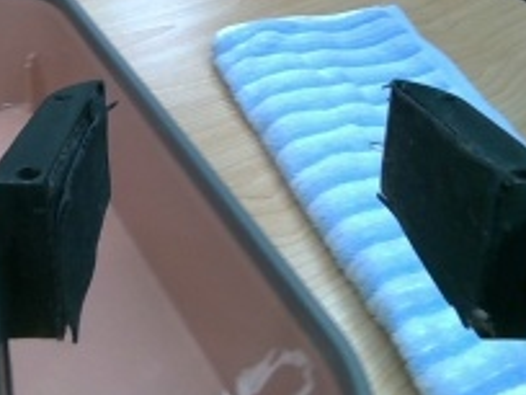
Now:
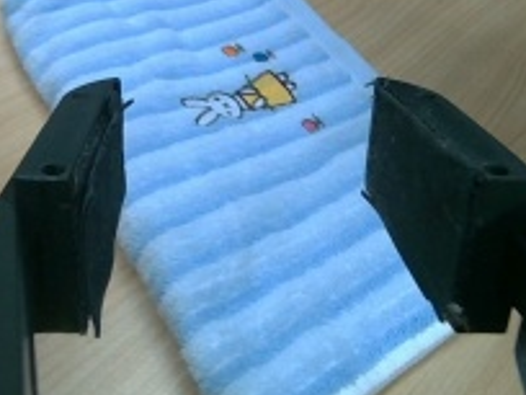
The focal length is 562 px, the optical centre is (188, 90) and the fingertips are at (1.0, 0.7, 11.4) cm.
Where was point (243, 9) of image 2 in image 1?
[410, 74]
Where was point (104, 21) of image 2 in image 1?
[301, 70]
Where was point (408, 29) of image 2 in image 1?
out of view
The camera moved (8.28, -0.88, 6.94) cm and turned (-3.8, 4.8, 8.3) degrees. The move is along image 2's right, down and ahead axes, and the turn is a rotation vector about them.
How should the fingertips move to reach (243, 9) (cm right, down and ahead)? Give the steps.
Match in image 1: (410, 74)
Lens distortion: small
With the camera's turn undone = (410, 74) rotated by (3.8, -4.8, -8.3) degrees = (351, 10)
Parallax in x = 351 - 243 = 108 px
Pixels from centre = 351 - 188 = 163 px
Depth = (focal length · move right - pixels from centre · move ahead) / parallax = (562 · 8.28 - 163 · 6.94) / 108 = (4653.36 - 1131.22) / 108 = 3522.14 / 108 = 32.6 cm
Right of the camera = (x - centre x) · depth / focal length = (243 - 188) · 32.6 / 562 = 3.2 cm
Down from the camera = (y - centre y) · depth / focal length = (9 - 90) · 32.6 / 562 = -4.7 cm
Offset = (right, down, depth) - fingertips = (3.2, -4.7, 32.6) - (1.0, 0.7, 11.4) = (2.2, -5.4, 21.2) cm
Between the fingers? no
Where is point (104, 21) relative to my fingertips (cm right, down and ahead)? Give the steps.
Match in image 1: (301, 70)
Lens distortion: small
With the camera's turn undone = (301, 70) rotated by (3.8, -4.8, -8.3) degrees = (247, 21)
Parallax in x = 247 - 104 = 143 px
Pixels from centre = 247 - 188 = 59 px
Depth = (focal length · move right - pixels from centre · move ahead) / parallax = (562 · 8.28 - 59 · 6.94) / 143 = (4653.36 - 409.46) / 143 = 4243.9 / 143 = 29.7 cm
Right of the camera = (x - centre x) · depth / focal length = (104 - 188) · 29.7 / 562 = -4.4 cm
Down from the camera = (y - centre y) · depth / focal length = (21 - 90) · 29.7 / 562 = -3.6 cm
Offset = (right, down, depth) - fingertips = (-4.4, -3.6, 29.7) - (1.0, 0.7, 11.4) = (-5.4, -4.3, 18.3) cm
Between the fingers? no
